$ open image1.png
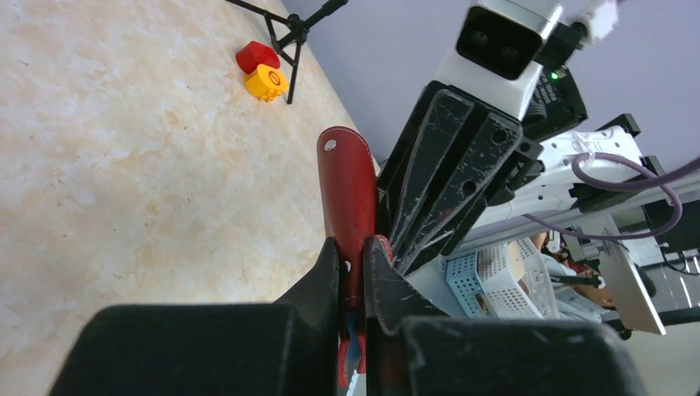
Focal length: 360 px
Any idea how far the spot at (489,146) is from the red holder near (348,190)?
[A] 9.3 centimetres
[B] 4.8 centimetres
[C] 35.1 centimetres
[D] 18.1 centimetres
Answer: A
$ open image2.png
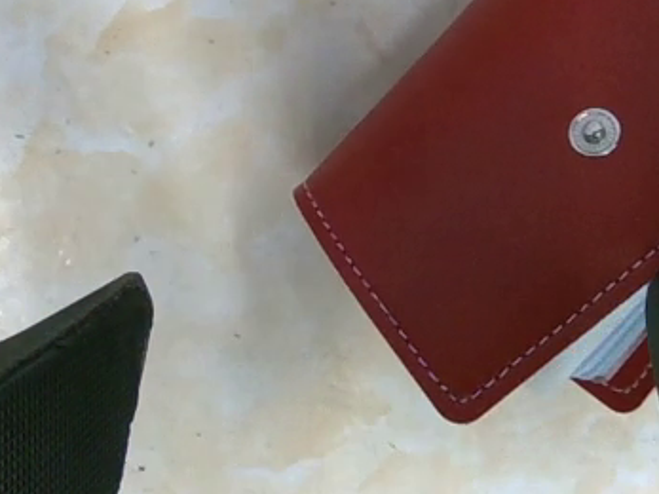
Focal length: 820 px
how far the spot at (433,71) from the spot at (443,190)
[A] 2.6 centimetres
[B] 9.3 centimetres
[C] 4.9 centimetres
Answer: A
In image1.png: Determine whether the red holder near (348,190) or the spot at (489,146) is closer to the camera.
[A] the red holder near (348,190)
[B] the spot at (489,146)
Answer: A
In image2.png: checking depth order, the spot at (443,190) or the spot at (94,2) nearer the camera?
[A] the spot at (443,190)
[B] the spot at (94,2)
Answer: A
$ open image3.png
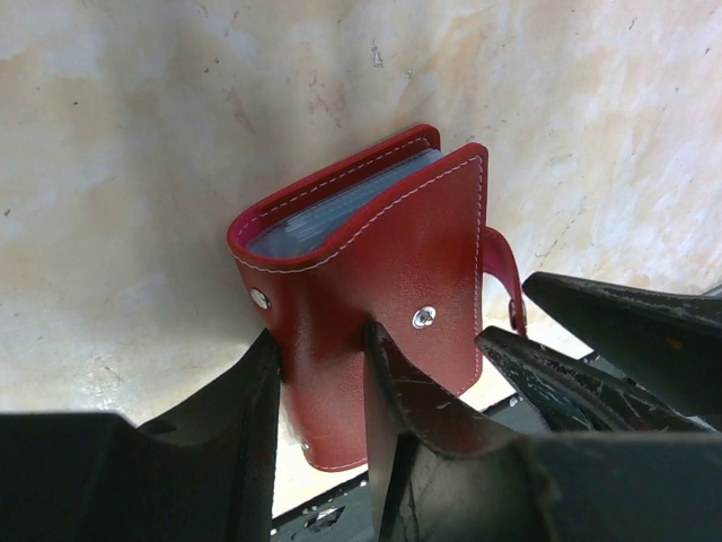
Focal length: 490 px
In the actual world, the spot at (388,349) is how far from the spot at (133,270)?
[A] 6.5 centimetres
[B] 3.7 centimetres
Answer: A
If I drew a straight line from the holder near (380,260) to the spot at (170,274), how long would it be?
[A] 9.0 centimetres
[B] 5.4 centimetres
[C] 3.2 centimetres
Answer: B
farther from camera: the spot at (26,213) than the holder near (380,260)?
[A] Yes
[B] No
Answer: B
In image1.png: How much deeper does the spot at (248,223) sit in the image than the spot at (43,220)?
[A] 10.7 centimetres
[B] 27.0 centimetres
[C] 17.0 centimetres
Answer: C
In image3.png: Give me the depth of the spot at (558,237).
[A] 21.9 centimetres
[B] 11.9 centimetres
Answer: A
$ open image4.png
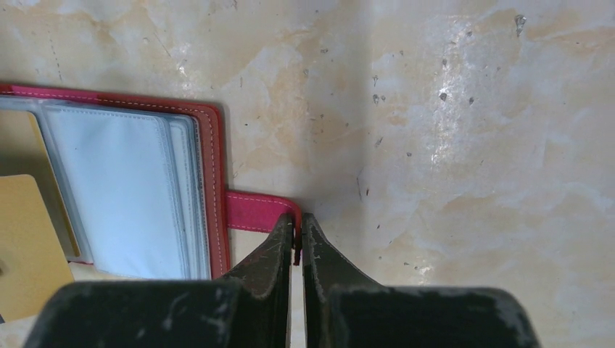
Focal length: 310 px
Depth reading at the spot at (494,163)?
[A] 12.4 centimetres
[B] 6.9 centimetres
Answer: A
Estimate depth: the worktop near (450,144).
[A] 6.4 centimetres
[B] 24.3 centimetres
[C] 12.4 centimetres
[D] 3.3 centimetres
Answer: C
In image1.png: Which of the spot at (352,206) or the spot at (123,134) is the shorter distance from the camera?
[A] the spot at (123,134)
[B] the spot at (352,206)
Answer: B
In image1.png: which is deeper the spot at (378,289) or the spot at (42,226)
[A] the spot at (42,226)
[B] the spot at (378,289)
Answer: A
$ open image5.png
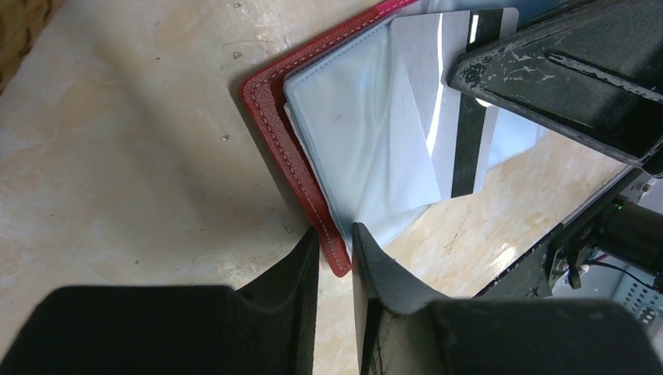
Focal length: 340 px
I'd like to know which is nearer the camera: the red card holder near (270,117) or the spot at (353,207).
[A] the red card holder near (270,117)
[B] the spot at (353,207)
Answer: A
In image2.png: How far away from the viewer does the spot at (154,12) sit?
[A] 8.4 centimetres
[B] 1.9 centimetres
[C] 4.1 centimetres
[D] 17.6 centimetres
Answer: D
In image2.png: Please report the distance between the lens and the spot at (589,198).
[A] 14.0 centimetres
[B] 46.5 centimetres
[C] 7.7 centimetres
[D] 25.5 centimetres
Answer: A
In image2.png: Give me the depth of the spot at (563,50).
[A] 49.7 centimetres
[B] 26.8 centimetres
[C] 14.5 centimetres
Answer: C
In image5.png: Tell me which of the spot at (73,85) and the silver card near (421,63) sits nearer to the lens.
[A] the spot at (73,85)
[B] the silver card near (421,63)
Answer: A
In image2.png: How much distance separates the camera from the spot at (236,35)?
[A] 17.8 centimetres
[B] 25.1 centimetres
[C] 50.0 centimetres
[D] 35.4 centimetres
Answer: A
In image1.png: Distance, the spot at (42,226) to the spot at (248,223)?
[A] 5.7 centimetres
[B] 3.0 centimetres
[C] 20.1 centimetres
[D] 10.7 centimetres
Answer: C
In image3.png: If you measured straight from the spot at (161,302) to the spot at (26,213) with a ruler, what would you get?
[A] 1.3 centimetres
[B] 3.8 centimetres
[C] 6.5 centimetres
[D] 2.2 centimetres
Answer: B
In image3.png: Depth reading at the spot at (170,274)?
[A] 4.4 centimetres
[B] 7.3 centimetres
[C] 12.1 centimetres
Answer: C
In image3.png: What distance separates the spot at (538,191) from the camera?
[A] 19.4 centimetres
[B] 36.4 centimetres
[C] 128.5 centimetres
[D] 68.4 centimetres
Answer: A
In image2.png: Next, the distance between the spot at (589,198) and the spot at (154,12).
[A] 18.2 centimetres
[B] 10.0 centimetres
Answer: B
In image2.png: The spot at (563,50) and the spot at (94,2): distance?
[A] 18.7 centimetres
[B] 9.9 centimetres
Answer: B
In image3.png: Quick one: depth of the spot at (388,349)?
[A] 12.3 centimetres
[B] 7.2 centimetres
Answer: A
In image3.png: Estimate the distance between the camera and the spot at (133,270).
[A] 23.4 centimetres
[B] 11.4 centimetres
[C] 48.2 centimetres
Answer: B
